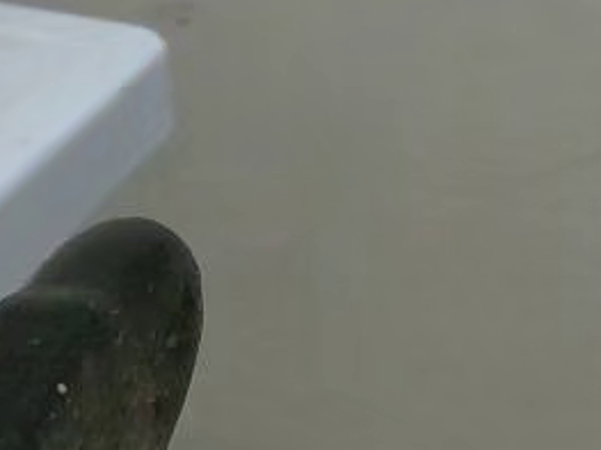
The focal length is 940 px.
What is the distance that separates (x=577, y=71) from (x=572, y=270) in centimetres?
12.7

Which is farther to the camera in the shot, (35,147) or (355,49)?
(355,49)

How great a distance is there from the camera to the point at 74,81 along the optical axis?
375mm

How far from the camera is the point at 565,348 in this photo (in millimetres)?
570

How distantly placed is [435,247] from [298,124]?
0.111m

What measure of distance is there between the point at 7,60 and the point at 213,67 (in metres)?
0.170

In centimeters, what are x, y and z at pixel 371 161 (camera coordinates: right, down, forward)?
(4.2, -3.8, 54.3)

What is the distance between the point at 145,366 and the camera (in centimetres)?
8.6

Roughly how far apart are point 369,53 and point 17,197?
245 millimetres

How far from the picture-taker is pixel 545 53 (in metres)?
0.476

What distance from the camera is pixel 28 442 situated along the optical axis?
0.065 m

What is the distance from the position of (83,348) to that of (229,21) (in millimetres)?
468

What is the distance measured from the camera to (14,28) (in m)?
0.413

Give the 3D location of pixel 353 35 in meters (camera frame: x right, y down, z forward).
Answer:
(0.029, -0.104, 0.506)

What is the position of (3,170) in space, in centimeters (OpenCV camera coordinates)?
(-9.7, -1.8, 32.1)

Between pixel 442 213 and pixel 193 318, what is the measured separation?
0.454 m

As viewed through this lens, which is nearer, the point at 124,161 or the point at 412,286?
the point at 124,161

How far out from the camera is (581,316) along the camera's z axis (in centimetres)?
55.4

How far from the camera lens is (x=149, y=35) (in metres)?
0.408

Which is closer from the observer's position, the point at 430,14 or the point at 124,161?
the point at 124,161

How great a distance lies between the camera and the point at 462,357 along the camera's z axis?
0.598m
